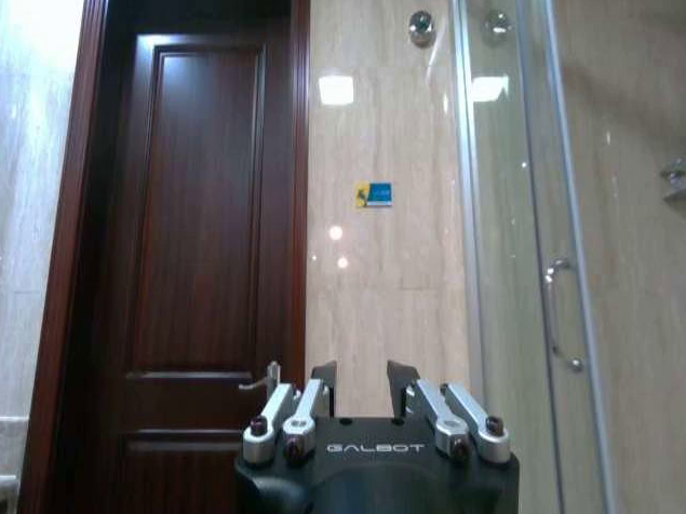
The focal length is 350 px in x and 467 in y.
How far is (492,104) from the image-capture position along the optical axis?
117.5 cm

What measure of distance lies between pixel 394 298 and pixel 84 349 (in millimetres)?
1025

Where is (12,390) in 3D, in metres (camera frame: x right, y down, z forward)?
(-1.013, 0.307, 1.069)

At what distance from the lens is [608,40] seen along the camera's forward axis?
1.241 m

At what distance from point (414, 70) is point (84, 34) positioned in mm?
1187

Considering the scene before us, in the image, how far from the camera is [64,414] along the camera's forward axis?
107.0 cm

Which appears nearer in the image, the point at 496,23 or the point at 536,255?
the point at 536,255

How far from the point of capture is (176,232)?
4.112 ft

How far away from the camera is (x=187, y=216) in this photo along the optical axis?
1263 millimetres

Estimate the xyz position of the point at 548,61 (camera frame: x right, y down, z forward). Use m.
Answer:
(0.421, -0.302, 0.712)

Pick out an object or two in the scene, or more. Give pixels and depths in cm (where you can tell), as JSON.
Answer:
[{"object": "glass shower door", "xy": [536, 257]}, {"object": "blue-and-yellow wall sign", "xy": [374, 194], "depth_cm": 116.1}]

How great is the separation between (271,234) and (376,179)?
15.52 inches

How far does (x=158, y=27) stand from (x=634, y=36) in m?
1.798

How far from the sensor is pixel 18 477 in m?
1.004

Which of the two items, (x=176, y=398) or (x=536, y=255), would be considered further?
(x=176, y=398)

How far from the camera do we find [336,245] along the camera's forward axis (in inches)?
44.48

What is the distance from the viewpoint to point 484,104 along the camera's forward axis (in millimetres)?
1180
